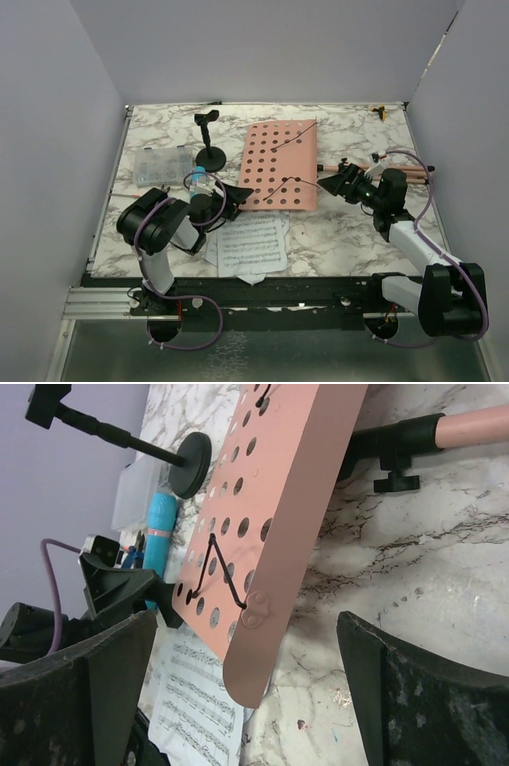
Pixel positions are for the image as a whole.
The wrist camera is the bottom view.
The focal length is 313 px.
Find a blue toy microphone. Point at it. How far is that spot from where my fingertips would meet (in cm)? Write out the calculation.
Where the fingertips would meet: at (244, 618), depth ≈ 14.9 cm
Blue toy microphone: at (160, 515), depth ≈ 51.1 cm
Forward = object depth - fingertip depth = 51.1 - 14.9 = 36.2 cm
Right of the fingertips ≈ -15.2 cm
Down from the fingertips ≈ -12.1 cm
Distance = √(forward² + right² + down²) = √(36.2² + (-15.2)² + (-12.1)²) = 41.1 cm
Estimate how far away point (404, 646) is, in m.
0.097
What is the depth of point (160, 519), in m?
0.511
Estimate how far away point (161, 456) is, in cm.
48.2
